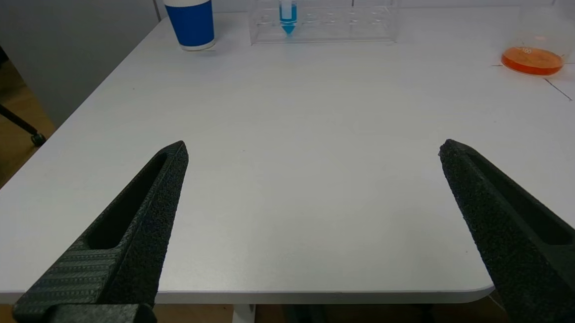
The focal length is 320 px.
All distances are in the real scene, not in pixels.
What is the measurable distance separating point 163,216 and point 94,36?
2.844 feet

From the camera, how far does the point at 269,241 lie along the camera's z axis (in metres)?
0.251

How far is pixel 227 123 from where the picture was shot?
1.220 ft

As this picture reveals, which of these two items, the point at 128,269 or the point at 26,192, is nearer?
the point at 128,269

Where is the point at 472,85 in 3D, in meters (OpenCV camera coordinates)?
(0.244, -0.101, 0.414)

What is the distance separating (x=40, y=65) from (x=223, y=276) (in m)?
0.931

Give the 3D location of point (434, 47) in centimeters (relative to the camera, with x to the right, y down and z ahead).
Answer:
(23.7, -18.4, 50.8)

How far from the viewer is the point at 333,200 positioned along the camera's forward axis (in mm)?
278

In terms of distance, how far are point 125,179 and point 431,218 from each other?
283 millimetres

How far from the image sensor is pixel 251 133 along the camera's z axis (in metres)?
0.355

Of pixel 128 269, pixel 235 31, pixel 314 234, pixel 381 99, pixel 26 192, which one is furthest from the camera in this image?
pixel 235 31

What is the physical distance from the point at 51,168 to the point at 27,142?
191.8cm

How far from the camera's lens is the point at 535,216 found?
0.082 meters

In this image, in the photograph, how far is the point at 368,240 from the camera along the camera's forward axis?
9.72 inches

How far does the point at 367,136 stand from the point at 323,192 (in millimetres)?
95

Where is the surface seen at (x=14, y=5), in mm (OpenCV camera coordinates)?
(-624, -358, 729)

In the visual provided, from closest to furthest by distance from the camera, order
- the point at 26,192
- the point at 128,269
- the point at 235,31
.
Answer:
the point at 128,269, the point at 26,192, the point at 235,31

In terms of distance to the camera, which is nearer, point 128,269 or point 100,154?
point 128,269

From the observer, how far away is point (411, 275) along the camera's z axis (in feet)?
0.734

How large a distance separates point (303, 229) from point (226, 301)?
7.8 centimetres

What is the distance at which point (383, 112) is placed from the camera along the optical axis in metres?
0.375

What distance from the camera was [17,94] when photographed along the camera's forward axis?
7.109ft

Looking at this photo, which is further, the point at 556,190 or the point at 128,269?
the point at 556,190
